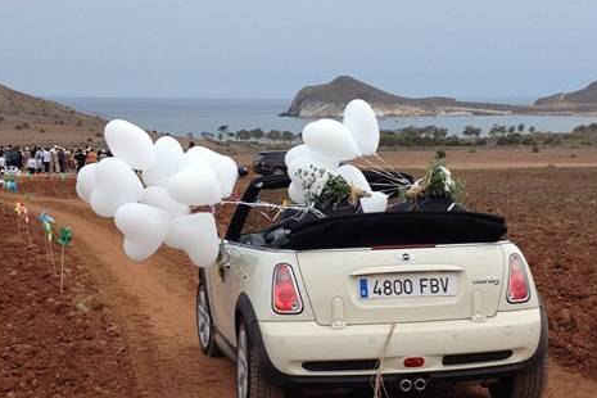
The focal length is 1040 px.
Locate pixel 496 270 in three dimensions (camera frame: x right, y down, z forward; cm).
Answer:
(125, 45, 656)

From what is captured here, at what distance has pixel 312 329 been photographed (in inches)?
250

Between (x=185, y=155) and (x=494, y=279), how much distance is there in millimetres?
2639

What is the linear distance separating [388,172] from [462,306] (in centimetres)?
219

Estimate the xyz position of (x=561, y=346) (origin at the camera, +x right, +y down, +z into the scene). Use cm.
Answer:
(226, 126, 887)

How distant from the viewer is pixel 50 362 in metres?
8.55

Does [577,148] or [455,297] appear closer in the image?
[455,297]

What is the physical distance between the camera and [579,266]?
11899 millimetres

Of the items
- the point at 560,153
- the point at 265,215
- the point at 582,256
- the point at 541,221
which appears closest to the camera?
the point at 265,215

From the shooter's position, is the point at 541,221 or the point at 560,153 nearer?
the point at 541,221

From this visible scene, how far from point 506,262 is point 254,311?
164 cm

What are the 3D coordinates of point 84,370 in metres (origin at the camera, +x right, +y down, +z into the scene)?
(-1.69, 1.35, 8.36)

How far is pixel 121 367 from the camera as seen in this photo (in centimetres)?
855

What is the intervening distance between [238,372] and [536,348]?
6.48 ft

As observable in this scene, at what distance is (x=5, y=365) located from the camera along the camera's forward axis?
27.7 ft

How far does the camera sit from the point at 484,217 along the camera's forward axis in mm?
6655

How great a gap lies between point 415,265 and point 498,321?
64cm

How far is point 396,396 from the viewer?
737 centimetres

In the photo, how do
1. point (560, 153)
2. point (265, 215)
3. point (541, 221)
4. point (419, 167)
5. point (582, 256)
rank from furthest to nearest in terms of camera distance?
point (560, 153)
point (419, 167)
point (541, 221)
point (582, 256)
point (265, 215)

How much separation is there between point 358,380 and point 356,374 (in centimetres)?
4

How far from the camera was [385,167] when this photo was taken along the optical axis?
856 centimetres

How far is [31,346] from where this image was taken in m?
9.17
